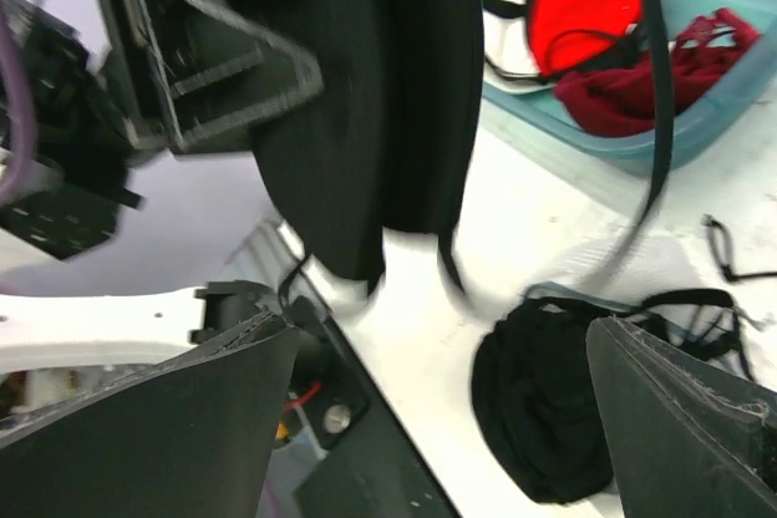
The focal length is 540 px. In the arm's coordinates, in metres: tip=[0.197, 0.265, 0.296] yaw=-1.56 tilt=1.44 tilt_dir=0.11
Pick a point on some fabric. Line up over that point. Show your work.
Fabric: at (605, 96)
Spot straight below the gripper: (692, 471)
Error right in the picture ≈ 0.012 m, after correcting for the viewing angle (in raw pixels, the point is left of the landing spot)
Error up in the picture ≈ 0.271 m
Picture right, in the arm's axes = (cos(yaw), sin(yaw)) = (cos(-1.56), sin(-1.56)) = (0.011, -1.000)
Picture up, in the arm's axes = (-sin(yaw), cos(yaw)) = (1.000, 0.011)
Move = error right * picture right + error up * picture up = 0.012 * (0.011, -1.000) + 0.271 * (1.000, 0.011) = (0.271, -0.009) m
Goal = tip + move = (0.197, 0.265) + (0.271, -0.009) = (0.468, 0.256) m
Distance to move = sqrt(0.271^2 + (-0.009)^2) = 0.271 m
Lined up already (within 0.02 m)? 0.271 >= 0.02, so no
